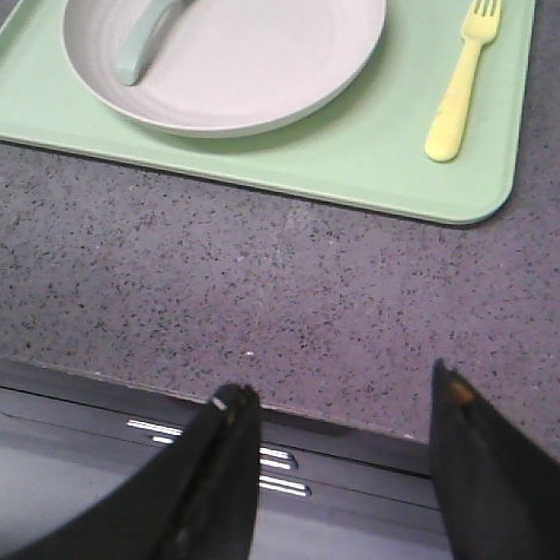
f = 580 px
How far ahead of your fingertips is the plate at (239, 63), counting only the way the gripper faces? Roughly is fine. Roughly 34 cm
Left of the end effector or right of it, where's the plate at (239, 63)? Left
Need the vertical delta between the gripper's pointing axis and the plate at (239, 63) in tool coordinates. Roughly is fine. Up by 6 cm
